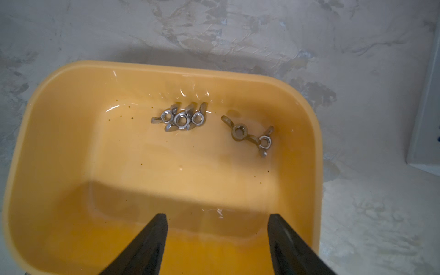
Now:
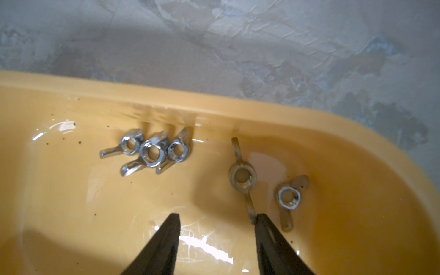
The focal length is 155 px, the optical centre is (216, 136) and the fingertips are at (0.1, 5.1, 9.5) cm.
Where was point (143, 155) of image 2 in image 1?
[176, 121]
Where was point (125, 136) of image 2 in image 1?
[164, 111]
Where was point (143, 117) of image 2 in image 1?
[176, 97]
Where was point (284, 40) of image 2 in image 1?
[254, 54]
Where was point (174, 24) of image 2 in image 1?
[190, 51]
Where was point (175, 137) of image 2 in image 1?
[196, 111]
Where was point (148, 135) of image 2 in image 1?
[179, 110]
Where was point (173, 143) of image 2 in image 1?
[194, 114]
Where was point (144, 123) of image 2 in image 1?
[176, 102]
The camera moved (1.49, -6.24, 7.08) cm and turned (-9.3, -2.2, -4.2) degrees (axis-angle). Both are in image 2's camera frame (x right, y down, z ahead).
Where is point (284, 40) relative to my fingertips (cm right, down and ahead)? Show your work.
Match in image 1: (254, 54)
Lens distortion: small, but non-square pixels can throw off triangulation
Depth by eye ≈ 11.4 cm
Right of the camera ≈ 5.0 cm
Down from the camera ≈ -6.6 cm
From the fingertips = (right, down, depth) - fingertips = (5.0, -6.6, 11.4) - (0.1, 5.1, 9.5) = (4.9, -11.7, 1.9) cm
Between the fingers? no
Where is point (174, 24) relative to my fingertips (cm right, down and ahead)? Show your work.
Match in image 1: (190, 51)
Lens distortion: small
Corrected for the turn = (190, 51) rotated by (9.3, 2.2, 4.2) degrees = (201, 14)
Parallax in x = 201 - 174 = 27 px
Pixels from centre = 201 - 216 = -15 px
Depth = (focal length · move right - pixels from centre · move ahead) / parallax = (155 · 1.49 - (-15) · 7.08) / 27 = (230.95 - (-106.2)) / 27 = 337.15 / 27 = 12.5 cm
Right of the camera ≈ -3.5 cm
Down from the camera ≈ -8.4 cm
From the fingertips = (right, down, depth) - fingertips = (-3.5, -8.4, 12.5) - (0.1, 5.1, 9.5) = (-3.6, -13.5, 3.0) cm
Between the fingers? no
